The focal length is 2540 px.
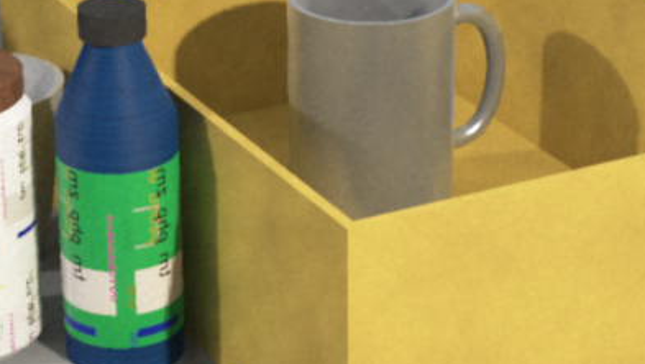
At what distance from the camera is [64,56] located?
1248 mm

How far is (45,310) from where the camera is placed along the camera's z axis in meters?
1.200

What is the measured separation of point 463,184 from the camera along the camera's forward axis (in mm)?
1322

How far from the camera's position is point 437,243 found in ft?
3.366

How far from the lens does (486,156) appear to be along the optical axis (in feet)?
4.443

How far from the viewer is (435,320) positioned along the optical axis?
40.96 inches

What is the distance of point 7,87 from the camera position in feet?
3.628

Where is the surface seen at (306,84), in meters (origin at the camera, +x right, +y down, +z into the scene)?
(-0.008, -0.048, 1.243)

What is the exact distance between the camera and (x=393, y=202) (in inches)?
49.38

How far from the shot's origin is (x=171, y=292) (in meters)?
1.137
